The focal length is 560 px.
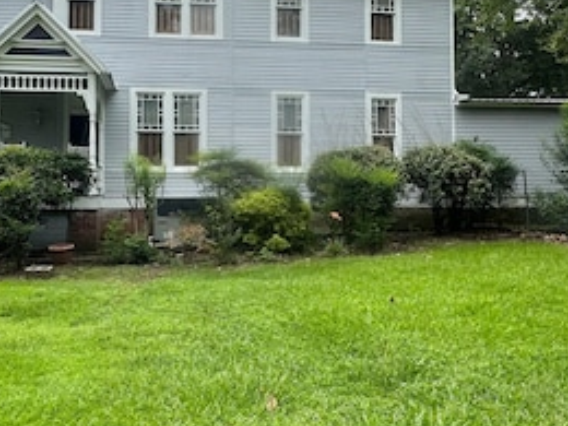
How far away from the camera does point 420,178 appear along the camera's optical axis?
12.3 metres

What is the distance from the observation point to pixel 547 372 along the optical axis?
430cm

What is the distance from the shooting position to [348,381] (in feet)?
13.7

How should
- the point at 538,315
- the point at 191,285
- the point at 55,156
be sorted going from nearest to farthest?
the point at 538,315 → the point at 191,285 → the point at 55,156

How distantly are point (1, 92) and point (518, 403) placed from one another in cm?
1202

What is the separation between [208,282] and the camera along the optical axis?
818 cm

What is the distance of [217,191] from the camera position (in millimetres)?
10986

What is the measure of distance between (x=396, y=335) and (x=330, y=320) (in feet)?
2.59

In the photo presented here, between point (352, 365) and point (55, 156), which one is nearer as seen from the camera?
point (352, 365)

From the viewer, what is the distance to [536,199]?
43.3 feet

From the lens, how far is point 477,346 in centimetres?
487

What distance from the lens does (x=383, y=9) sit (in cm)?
1483

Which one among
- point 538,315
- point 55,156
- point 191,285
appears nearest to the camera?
point 538,315

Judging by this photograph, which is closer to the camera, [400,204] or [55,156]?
[55,156]

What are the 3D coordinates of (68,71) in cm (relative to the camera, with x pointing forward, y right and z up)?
(1146, -468, 308)

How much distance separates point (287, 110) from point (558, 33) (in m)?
9.90

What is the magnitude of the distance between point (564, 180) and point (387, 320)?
8763mm

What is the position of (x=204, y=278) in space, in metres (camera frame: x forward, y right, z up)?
(8.62, -1.28, -0.98)

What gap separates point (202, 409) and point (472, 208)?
1054 cm

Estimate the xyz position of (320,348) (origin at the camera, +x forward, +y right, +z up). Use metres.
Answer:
(4.90, 0.26, -1.12)

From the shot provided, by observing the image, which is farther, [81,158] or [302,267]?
[81,158]

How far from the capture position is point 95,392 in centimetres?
371

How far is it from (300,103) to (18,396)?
38.3 ft
